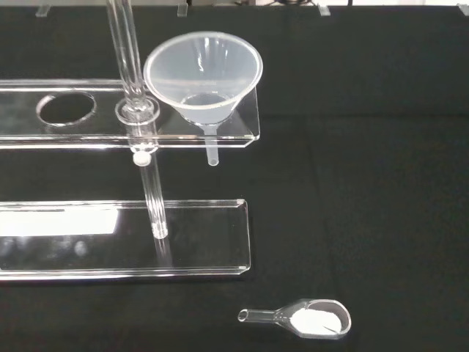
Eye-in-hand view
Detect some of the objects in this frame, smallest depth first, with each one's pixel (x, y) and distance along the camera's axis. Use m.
- clear glass tube: [138, 112], 0.359 m
- glass weighing funnel: [204, 76], 0.372 m
- white powder: [314, 322], 0.432 m
- glass weighing funnel: [325, 319], 0.434 m
- clear acrylic rack: [154, 236], 0.487 m

